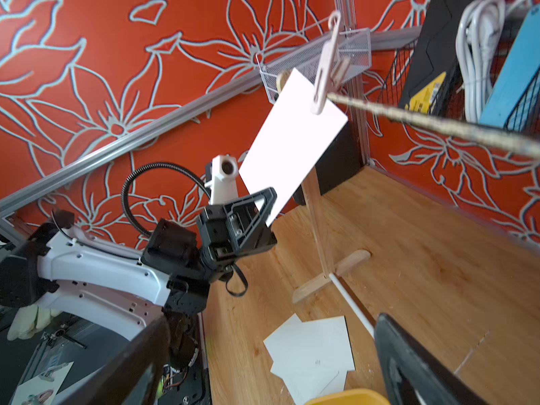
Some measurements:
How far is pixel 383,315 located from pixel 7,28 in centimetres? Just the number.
75.1
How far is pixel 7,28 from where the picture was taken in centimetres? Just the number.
44.1
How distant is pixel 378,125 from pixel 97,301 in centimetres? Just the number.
84.3
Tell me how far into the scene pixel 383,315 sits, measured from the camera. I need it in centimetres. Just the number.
9.2
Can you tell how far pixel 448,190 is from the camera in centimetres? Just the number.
61.5
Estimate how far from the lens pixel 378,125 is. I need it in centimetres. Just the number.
74.9
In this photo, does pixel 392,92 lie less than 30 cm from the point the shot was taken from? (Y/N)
N.
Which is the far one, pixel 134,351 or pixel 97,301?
pixel 97,301
